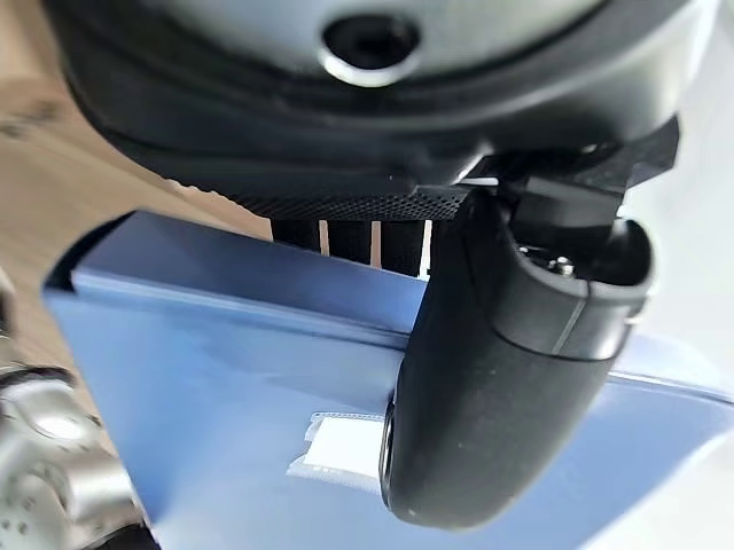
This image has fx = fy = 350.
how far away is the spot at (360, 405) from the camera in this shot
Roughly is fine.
That's 12cm.
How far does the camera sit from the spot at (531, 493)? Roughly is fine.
17cm, roughly.
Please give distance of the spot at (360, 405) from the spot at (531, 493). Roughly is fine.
It comes to 11cm.
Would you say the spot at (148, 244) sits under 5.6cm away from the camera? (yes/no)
no
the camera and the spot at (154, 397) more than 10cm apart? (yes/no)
yes
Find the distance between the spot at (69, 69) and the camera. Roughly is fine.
The spot at (69, 69) sits about 5cm away.
